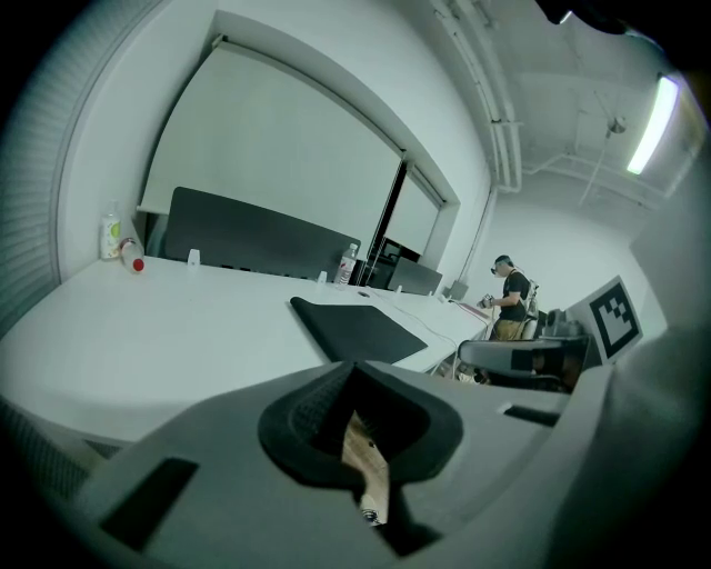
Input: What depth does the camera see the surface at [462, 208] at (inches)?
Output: 64.9 in
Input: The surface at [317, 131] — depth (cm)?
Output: 64.7 cm
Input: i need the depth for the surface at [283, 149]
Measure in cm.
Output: 60.6 cm
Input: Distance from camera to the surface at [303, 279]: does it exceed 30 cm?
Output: yes
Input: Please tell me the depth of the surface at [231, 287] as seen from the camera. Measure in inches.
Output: 17.3 in
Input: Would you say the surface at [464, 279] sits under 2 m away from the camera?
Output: no
